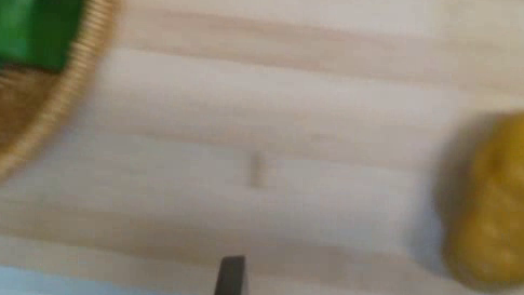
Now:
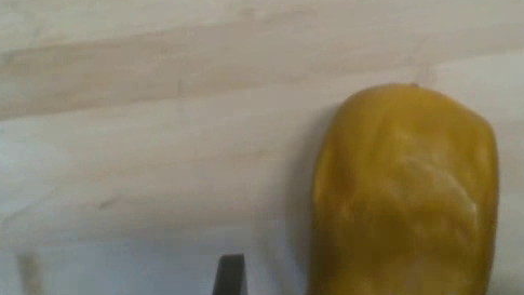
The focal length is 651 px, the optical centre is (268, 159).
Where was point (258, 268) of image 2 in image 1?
[407, 203]
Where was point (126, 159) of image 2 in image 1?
[341, 111]
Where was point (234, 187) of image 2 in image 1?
[407, 147]
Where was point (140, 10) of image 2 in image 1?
[379, 16]
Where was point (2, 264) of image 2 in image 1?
[242, 157]
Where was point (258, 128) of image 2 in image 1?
[434, 113]
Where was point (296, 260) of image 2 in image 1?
[434, 205]
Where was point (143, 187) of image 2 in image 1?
[346, 132]
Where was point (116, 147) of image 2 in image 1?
[336, 101]
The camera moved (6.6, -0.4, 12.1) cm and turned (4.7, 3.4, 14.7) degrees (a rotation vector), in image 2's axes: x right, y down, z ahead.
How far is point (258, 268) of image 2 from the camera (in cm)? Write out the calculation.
Match in image 1: (407, 203)
Lens distortion: small
Without the rotation = (407, 203) rotated by (-4.7, -3.4, -14.7) degrees = (382, 224)
Disparity in x = 382 - 258 = 124 px
Pixels from centre = 382 - 268 = 114 px
Depth = (focal length × move right - pixels from centre × move ahead) / disparity = (651 × 6.6 - 114 × 12.1) / 124 = (4296.6 - 1379.4) / 124 = 2917.2 / 124 = 23.5 cm
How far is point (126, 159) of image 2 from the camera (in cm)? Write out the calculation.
Match in image 1: (341, 111)
Lens distortion: small
Without the rotation = (341, 111) rotated by (-4.7, -3.4, -14.7) degrees = (295, 152)
Disparity in x = 295 - 126 = 169 px
Pixels from centre = 295 - 268 = 27 px
Depth = (focal length × move right - pixels from centre × move ahead) / disparity = (651 × 6.6 - 27 × 12.1) / 169 = (4296.6 - 326.7) / 169 = 3969.9 / 169 = 23.5 cm
